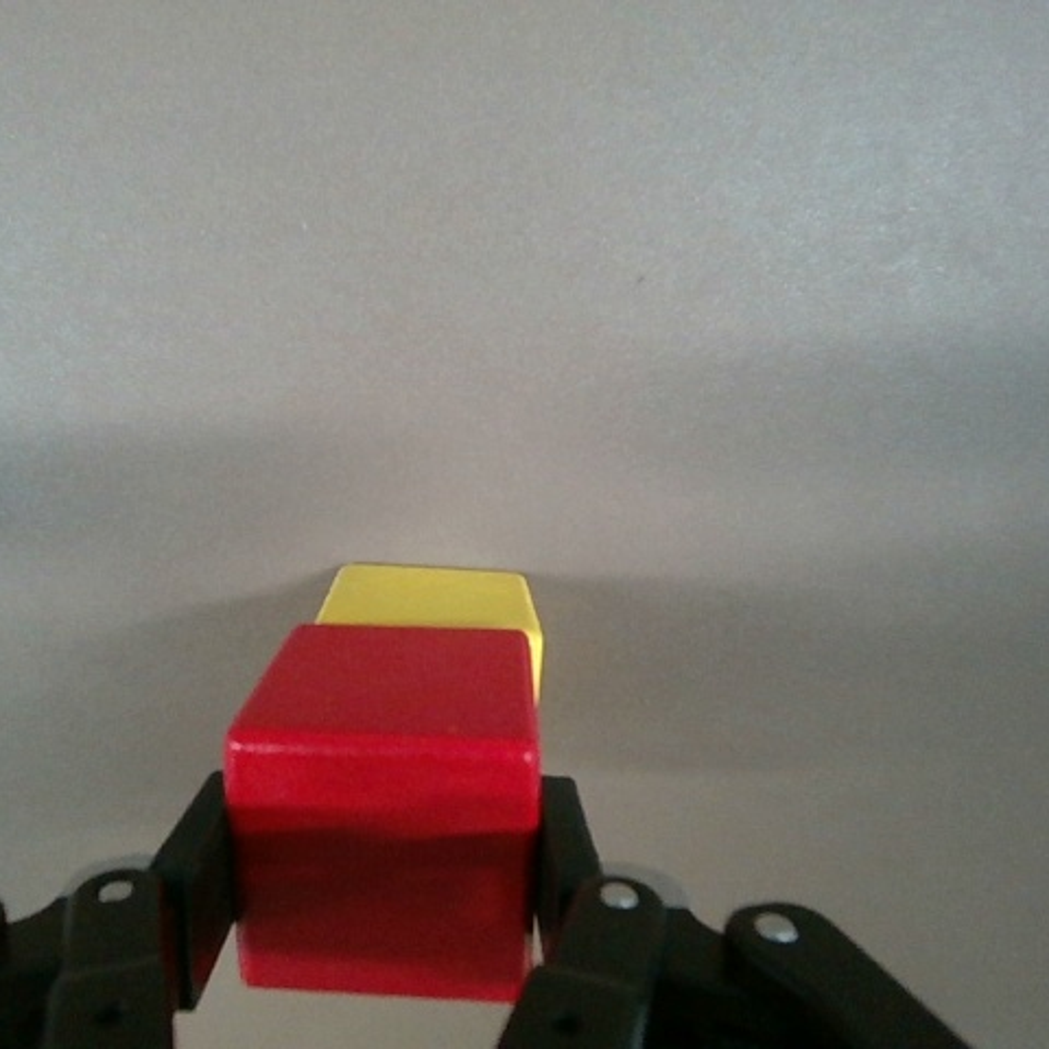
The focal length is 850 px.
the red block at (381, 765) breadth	5.0 centimetres.
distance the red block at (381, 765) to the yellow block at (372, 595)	8.0 centimetres.
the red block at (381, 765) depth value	13.4 centimetres.
